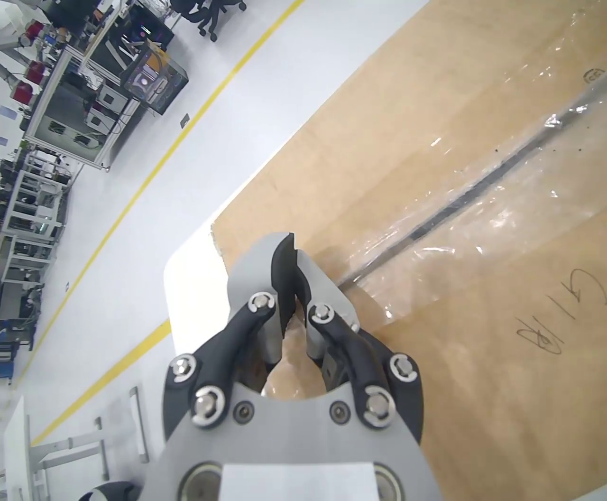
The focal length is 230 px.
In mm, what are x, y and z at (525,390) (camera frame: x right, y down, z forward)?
(90, 54, 80)

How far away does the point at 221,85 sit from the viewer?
1.792 meters

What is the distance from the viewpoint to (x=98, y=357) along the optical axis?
75.25 inches

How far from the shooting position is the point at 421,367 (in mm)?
100

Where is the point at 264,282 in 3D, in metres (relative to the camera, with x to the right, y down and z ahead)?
(-0.013, 0.013, 0.098)

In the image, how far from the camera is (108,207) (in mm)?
2548

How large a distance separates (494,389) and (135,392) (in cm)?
206.3

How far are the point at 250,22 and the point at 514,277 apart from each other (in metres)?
2.644

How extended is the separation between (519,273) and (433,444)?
0.082m

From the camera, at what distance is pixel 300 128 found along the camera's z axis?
17.0 cm

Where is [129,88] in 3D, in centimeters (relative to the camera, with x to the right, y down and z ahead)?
(-160.9, -158.6, 205.3)

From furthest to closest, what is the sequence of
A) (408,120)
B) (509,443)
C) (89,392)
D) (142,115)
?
(142,115)
(89,392)
(408,120)
(509,443)

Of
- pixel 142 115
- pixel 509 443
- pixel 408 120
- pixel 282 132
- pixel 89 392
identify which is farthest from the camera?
pixel 142 115

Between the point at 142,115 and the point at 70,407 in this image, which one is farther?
the point at 142,115

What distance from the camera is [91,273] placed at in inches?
94.80

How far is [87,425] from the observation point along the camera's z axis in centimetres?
179.8

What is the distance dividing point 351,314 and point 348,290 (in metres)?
0.032

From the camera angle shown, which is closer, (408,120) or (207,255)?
(408,120)

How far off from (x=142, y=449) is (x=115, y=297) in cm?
123.4

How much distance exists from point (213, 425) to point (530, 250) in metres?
0.130

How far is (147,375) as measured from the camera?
149.0 cm

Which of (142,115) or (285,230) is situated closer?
(285,230)

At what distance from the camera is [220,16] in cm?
213.0
